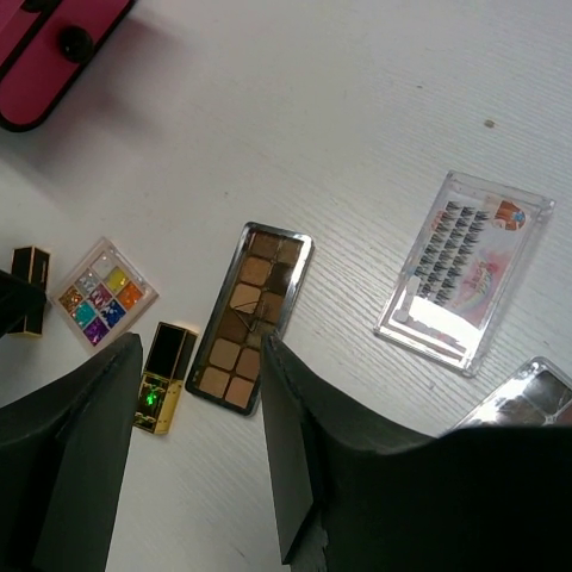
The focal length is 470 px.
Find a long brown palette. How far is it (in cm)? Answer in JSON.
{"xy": [252, 317], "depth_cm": 32.6}
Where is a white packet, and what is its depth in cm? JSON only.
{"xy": [464, 272], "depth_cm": 29.2}
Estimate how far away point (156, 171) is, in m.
0.391
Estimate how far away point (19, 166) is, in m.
0.447
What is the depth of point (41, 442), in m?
0.067
